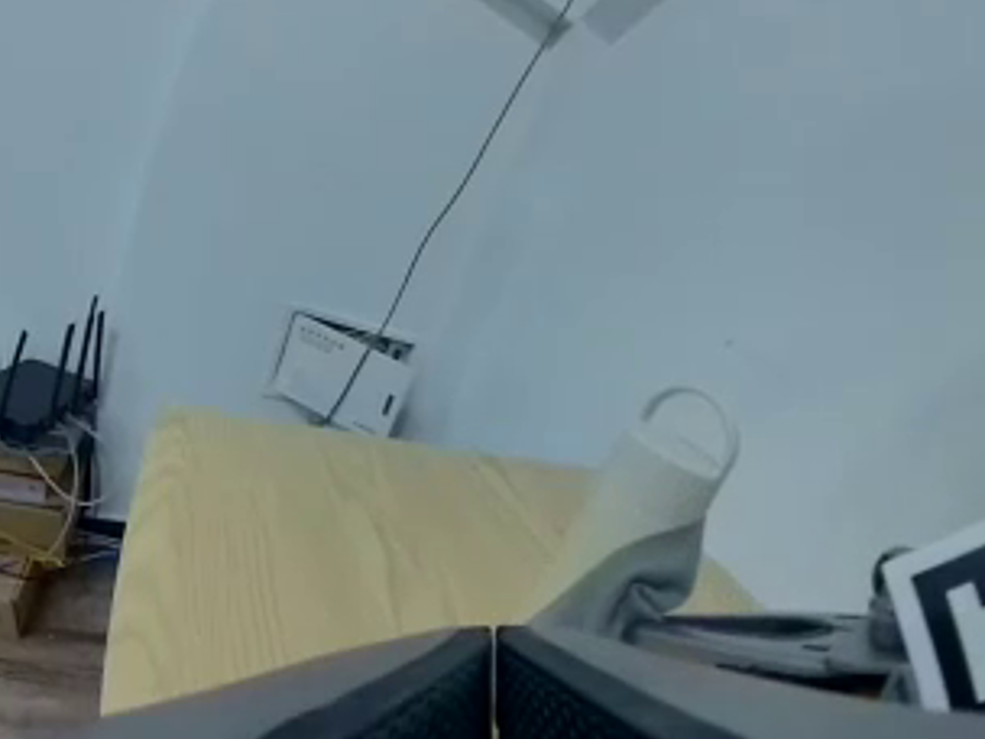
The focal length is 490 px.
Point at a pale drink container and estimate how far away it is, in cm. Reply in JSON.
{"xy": [669, 474], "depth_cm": 22.2}
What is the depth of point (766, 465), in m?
0.54
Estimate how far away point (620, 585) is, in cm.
22.1
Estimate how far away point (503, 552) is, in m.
0.41
